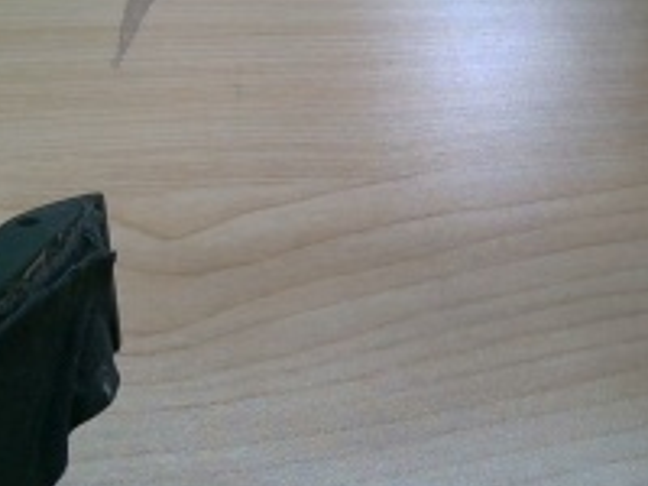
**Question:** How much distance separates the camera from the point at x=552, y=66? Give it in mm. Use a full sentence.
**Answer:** From the lens, the point at x=552, y=66 is about 200 mm away.

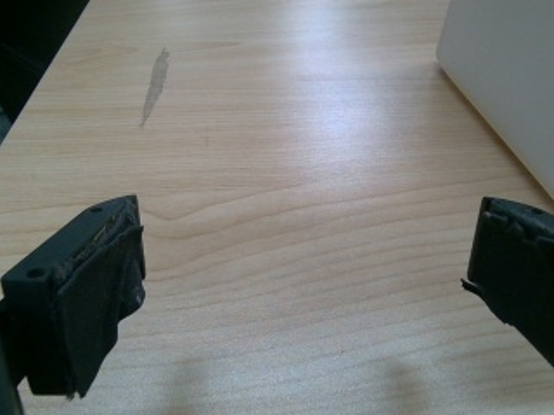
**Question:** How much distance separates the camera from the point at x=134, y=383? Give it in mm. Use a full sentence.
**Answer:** From the lens, the point at x=134, y=383 is about 112 mm away.

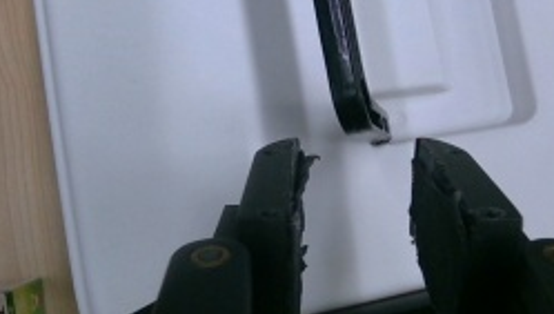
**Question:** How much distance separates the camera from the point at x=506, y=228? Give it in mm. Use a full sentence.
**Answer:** From the lens, the point at x=506, y=228 is about 69 mm away.

